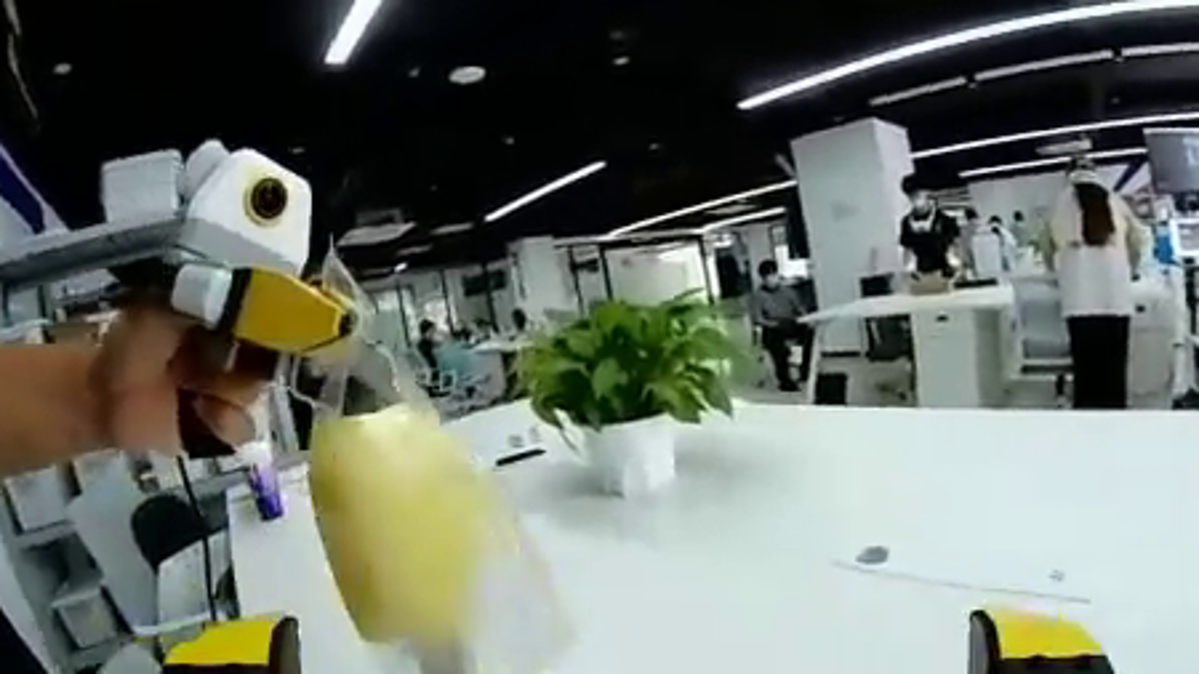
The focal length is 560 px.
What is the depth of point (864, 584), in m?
0.533
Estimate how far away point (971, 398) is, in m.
2.711
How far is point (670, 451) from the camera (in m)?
0.933
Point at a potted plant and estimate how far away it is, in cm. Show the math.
Pixel: (627, 371)
Edge pixels: (579, 428), (724, 329)
Apparent size = √((724 − 579)² + (428 − 329)²) = 176 px
Physical size ≈ 28.9 cm
Depth = focal length × physical size / apparent size = 560 × 28.9 / 176 = 92.0 cm
